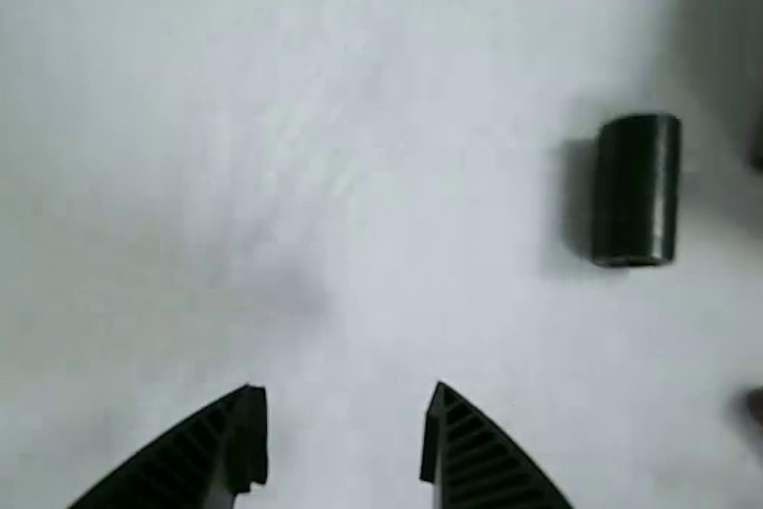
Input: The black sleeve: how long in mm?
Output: roughly 37 millimetres
